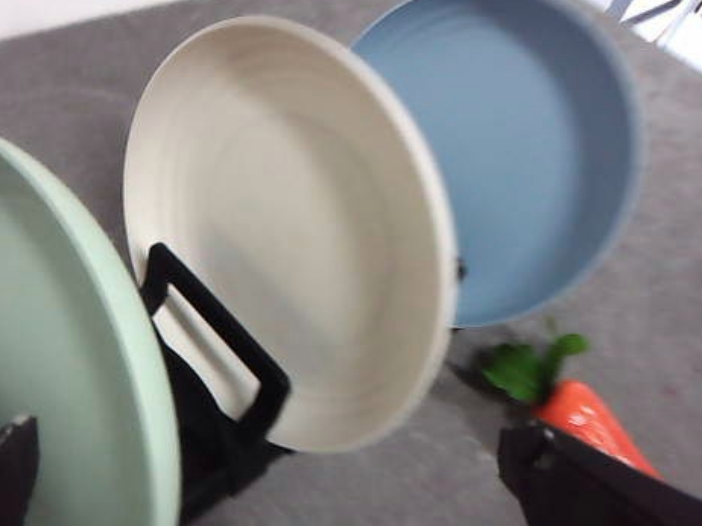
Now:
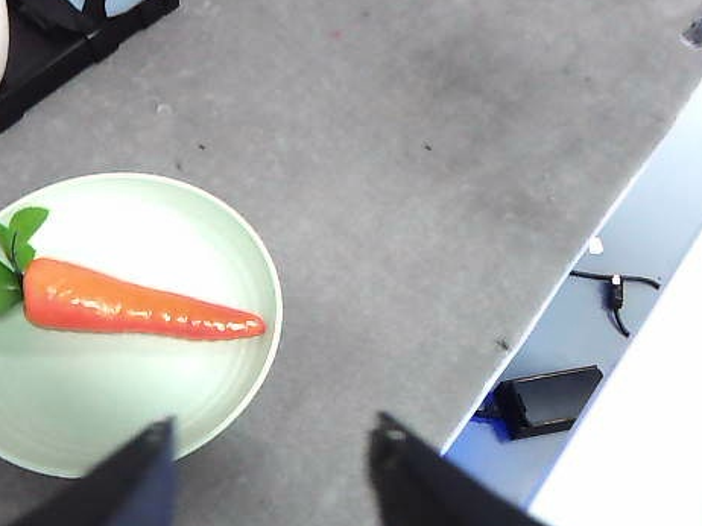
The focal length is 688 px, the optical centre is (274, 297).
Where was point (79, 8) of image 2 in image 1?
hidden
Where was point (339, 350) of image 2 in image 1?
out of view
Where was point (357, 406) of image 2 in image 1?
out of view
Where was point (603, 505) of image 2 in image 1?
out of view
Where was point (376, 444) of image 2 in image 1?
on the gripper
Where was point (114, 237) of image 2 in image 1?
out of view
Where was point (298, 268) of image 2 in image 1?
out of view
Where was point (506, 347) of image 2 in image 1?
out of view
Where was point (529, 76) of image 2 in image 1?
out of view
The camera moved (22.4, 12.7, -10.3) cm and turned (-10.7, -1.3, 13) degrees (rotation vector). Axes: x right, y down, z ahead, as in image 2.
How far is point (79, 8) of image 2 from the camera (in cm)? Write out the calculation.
Same point in image 1: hidden, so can't triangulate
Depth ≈ 53.3 cm
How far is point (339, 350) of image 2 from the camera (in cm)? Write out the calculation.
Same point in image 1: out of view, so can't triangulate
Depth ≈ 42.0 cm
